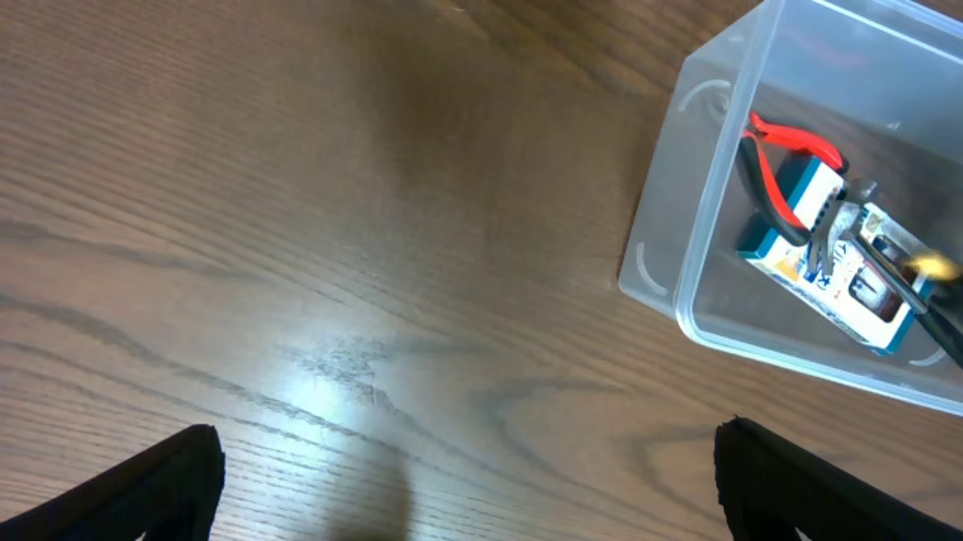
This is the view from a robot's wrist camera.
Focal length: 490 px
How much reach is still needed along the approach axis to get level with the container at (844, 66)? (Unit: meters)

0.246 meters ahead.

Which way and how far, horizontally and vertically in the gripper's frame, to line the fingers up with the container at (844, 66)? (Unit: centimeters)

Move 21.7 centimeters right and 5.5 centimeters up.

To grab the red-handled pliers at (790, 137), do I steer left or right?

Right, that's it.

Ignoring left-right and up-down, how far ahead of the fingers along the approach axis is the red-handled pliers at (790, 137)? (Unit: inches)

Something like 10.2 inches.

